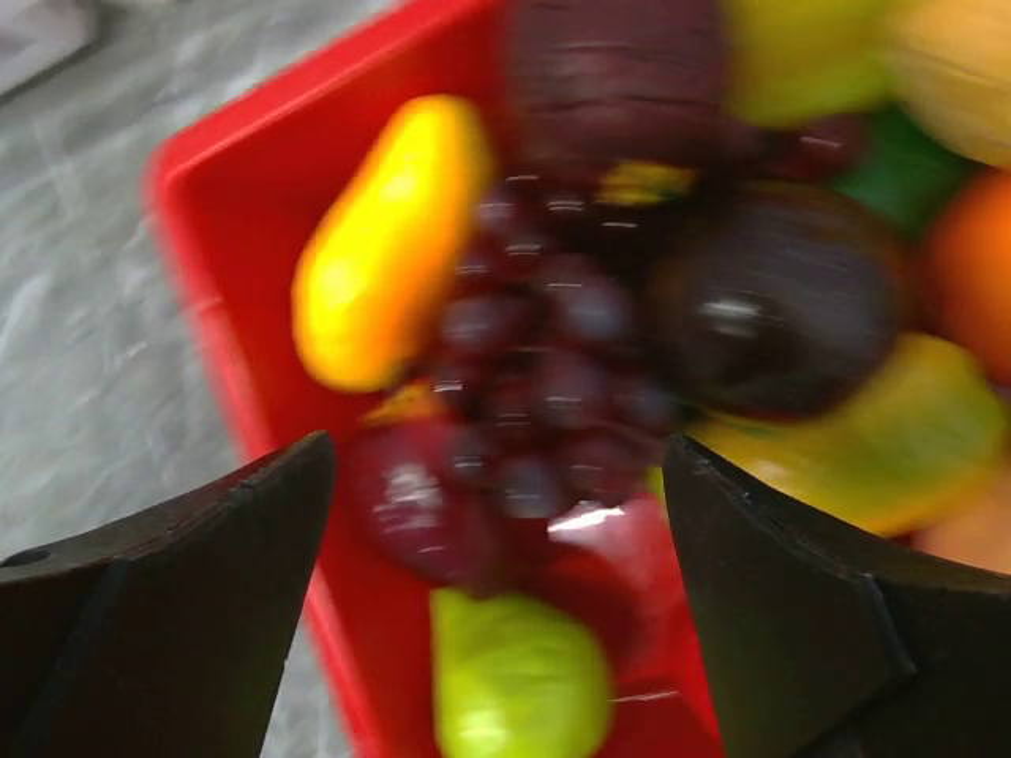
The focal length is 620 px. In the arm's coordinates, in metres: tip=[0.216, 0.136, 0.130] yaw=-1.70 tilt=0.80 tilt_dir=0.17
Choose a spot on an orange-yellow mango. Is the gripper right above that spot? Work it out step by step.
Orange-yellow mango: pixel (387, 243)
Spot straight below the gripper: (531, 428)
Gap right in the picture ≈ -0.059 m
Gap up in the picture ≈ 0.057 m
Picture right, in the arm's axes = (cos(yaw), sin(yaw)) = (cos(-1.70), sin(-1.70)) = (-0.129, -0.992)
Picture up, in the arm's axes = (-sin(yaw), cos(yaw)) = (0.992, -0.129)
Move = gap right × picture right + gap up × picture up = -0.059 × (-0.129, -0.992) + 0.057 × (0.992, -0.129) = (0.064, 0.051) m
Target = tip + move = (0.216, 0.136) + (0.064, 0.051) = (0.280, 0.187) m
Length of the move = √(0.064² + 0.051²) = 0.082 m
Lined up (within 0.02 m)? 0.082 ≥ 0.02, so no
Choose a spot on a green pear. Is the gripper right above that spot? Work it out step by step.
Green pear: pixel (514, 681)
Spot straight below the gripper: (531, 428)
Gap right in the picture ≈ -0.015 m
Gap up in the picture ≈ -0.098 m
Picture right, in the arm's axes = (cos(yaw), sin(yaw)) = (cos(-1.70), sin(-1.70)) = (-0.129, -0.992)
Picture up, in the arm's axes = (-sin(yaw), cos(yaw)) = (0.992, -0.129)
Move = gap right × picture right + gap up × picture up = -0.015 × (-0.129, -0.992) + (-0.098) × (0.992, -0.129) = (-0.095, 0.028) m
Target = tip + move = (0.216, 0.136) + (-0.095, 0.028) = (0.121, 0.164) m
Length of the move = √((-0.095)² + 0.028²) = 0.099 m
Lined up (within 0.02 m)? 0.099 ≥ 0.02, so no
